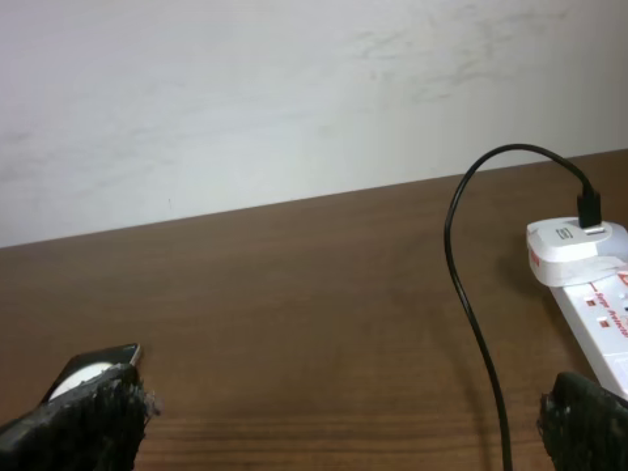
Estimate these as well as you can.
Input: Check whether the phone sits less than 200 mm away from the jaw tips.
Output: no
